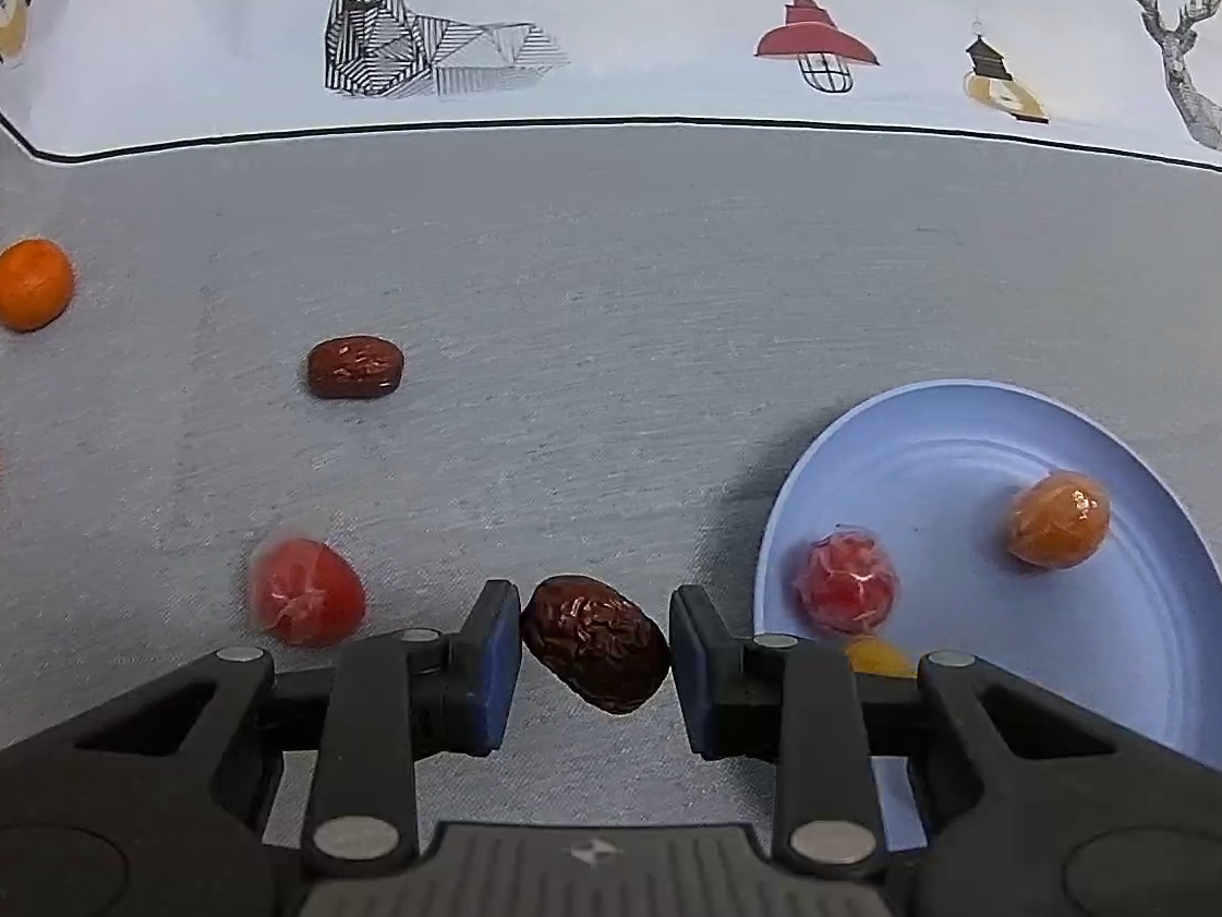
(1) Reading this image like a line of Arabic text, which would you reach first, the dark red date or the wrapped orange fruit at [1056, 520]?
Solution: the wrapped orange fruit
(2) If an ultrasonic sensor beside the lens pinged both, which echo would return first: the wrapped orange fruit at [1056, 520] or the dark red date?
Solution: the dark red date
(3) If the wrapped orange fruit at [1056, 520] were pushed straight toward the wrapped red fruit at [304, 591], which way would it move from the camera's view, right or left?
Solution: left
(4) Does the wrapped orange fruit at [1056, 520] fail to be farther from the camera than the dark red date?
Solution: no
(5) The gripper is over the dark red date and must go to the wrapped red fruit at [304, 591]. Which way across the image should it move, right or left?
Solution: left
